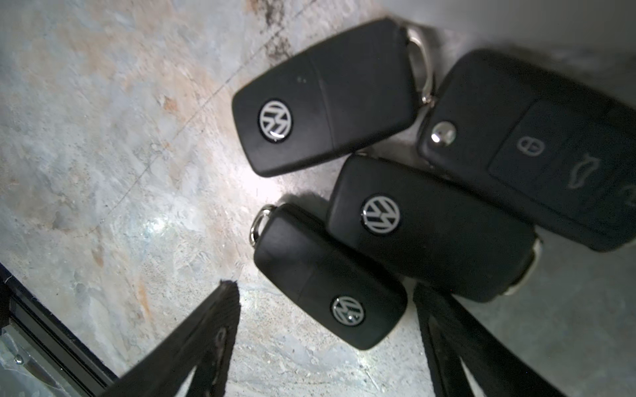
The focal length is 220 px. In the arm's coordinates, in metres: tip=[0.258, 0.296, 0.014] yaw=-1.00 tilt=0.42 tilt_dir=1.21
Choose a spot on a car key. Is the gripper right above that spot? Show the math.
Car key: at (331, 279)
Spot straight below the gripper: (321, 324)
Gap right in the picture: about 0.005 m
Gap up in the picture: about 0.021 m
Picture right, in the arm's axes = (cos(yaw), sin(yaw)) = (cos(-1.00), sin(-1.00)) = (0.540, -0.841)
Picture up, in the arm's axes = (-sin(yaw), cos(yaw)) = (0.841, 0.540)
Move = gap right * picture right + gap up * picture up = 0.005 * (0.540, -0.841) + 0.021 * (0.841, 0.540) = (0.020, 0.007) m
Goal = tip + move = (0.258, 0.296) + (0.020, 0.007) = (0.278, 0.303) m
Distance to move = sqrt(0.020^2 + 0.007^2) = 0.021 m
Lined up (within 0.02 m)? 0.021 >= 0.02, so no
